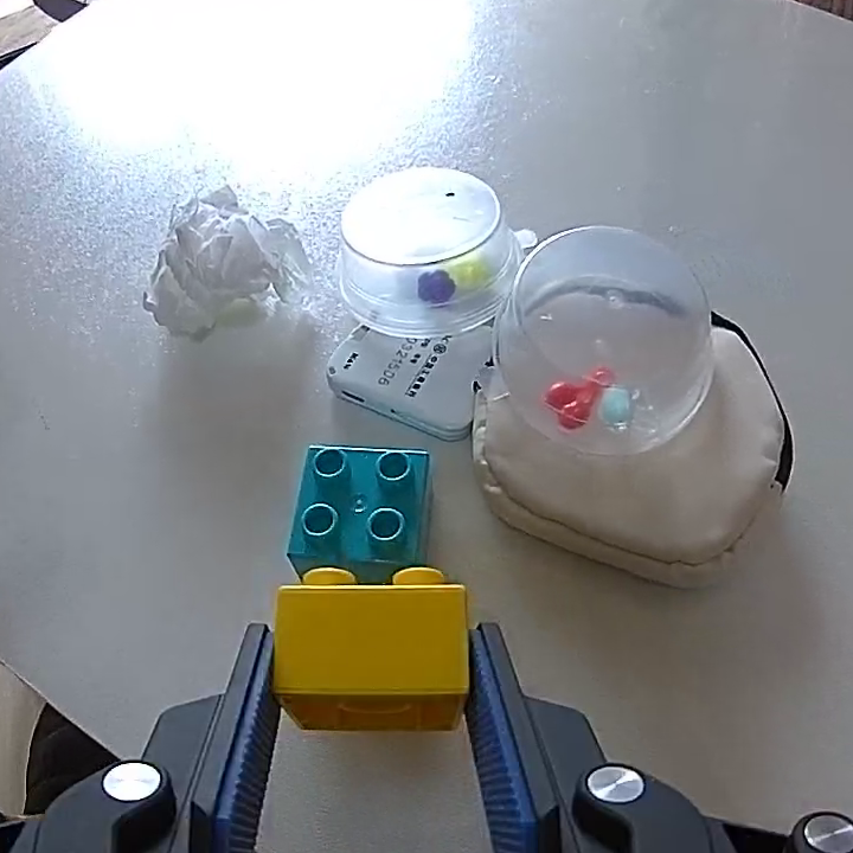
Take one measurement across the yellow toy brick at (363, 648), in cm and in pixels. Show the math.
Actual size: about 3.1 cm
Opposite edges: (275, 648), (468, 648)
Apparent size = 468 - 275 = 193 px
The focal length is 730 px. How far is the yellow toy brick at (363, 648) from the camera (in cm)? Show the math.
Depth = focal length * actual size / apparent size = 730 * 3.1 / 193 = 11.7 cm
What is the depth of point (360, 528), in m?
0.17
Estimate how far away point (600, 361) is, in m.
0.18
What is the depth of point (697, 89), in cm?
28.9
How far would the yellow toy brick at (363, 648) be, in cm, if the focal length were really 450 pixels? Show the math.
Depth = focal length * actual size / apparent size = 450 * 3.1 / 193 = 7.2 cm
